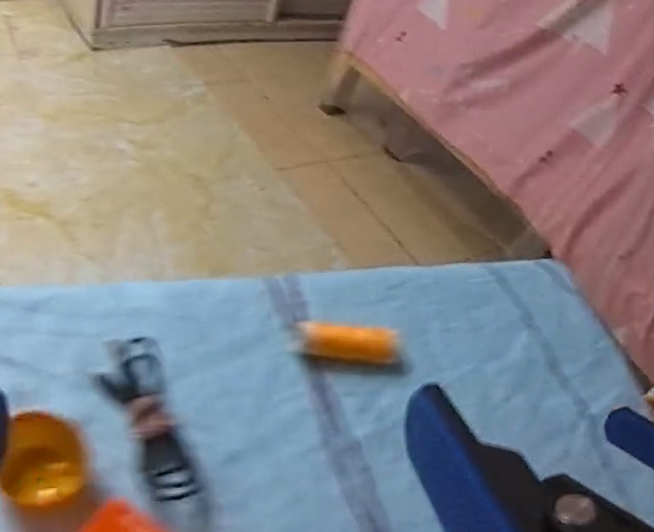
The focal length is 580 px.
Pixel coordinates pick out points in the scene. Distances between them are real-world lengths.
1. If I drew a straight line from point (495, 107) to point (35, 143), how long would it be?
Just about 1.30 meters.
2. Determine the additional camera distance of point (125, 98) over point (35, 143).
Roughly 0.28 meters farther from the camera.
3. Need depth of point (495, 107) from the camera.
1.52 meters, roughly.
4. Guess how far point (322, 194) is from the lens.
1.69 meters, roughly.
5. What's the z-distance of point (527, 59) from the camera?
It's roughly 1.43 meters from the lens.
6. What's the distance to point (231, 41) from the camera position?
About 2.24 meters from the camera.
